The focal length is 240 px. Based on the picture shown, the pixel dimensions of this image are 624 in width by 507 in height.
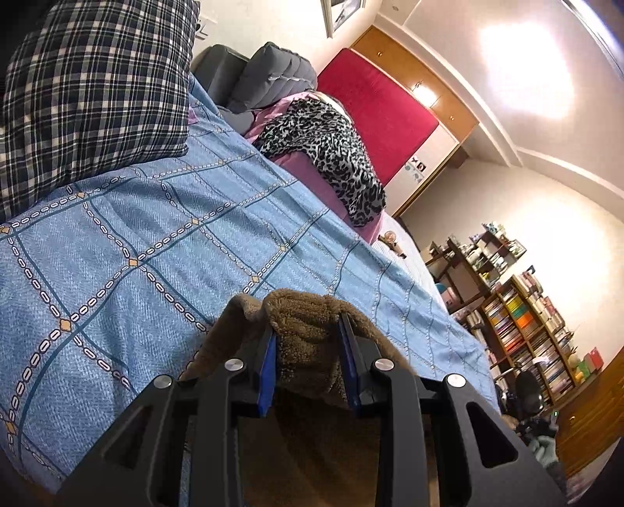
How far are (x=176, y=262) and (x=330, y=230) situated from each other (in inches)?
17.80

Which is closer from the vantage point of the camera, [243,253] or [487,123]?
[243,253]

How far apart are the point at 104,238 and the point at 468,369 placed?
1.103 metres

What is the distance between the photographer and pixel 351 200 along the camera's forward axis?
105.7cm

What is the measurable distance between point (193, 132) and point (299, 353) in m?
0.635

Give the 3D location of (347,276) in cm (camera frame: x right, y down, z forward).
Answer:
(9.4, 4.7, 58.3)

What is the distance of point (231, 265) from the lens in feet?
1.123

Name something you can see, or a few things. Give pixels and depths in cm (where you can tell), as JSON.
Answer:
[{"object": "bed", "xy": [129, 249], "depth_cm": 23.2}, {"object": "brown fleece pants", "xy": [307, 332], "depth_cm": 12.3}, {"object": "red panel", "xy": [374, 109], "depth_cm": 288.7}, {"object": "leopard-print cloth", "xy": [323, 144], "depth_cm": 102.1}, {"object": "dark plaid pillow", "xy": [93, 90]}, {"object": "grey padded cushion", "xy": [272, 74], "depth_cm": 92.6}]

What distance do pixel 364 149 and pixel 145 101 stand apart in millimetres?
1277

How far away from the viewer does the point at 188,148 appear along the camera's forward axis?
479 millimetres

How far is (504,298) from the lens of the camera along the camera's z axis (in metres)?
2.143

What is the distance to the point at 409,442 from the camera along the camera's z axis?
0.042 m

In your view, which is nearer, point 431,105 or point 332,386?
point 332,386

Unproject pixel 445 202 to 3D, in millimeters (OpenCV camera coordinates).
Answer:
(3014, -1215, 4584)

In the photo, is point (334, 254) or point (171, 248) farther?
point (334, 254)

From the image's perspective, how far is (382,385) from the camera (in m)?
0.069

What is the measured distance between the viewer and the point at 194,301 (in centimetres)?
26.2

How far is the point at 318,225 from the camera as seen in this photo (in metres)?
0.639
